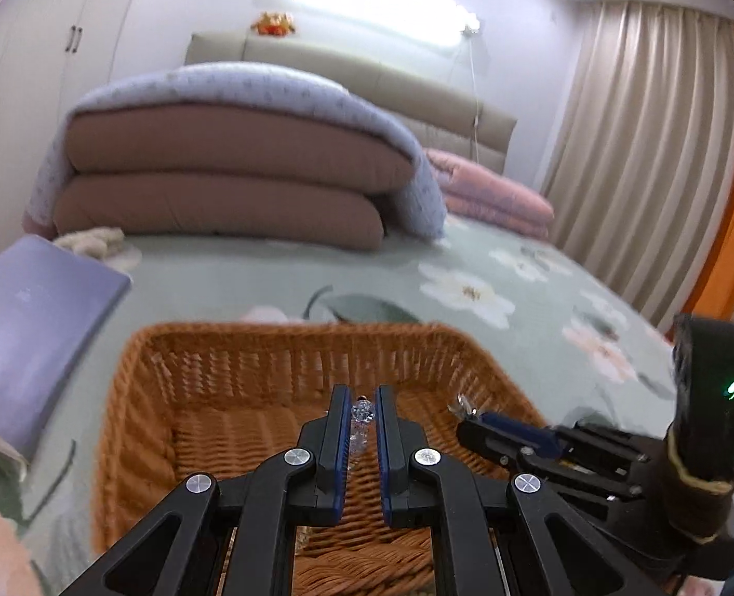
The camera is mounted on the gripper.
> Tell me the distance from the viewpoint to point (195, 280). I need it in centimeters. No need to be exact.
37 cm.
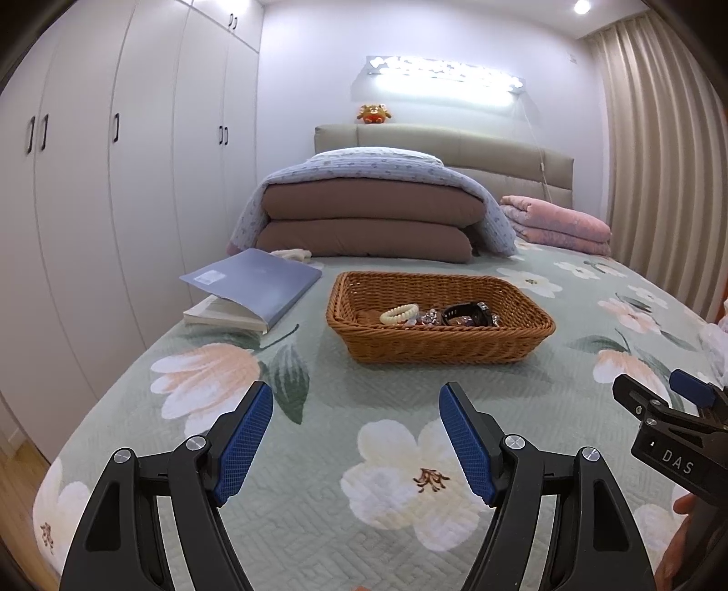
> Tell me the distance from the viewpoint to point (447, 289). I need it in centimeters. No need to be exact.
45 cm.
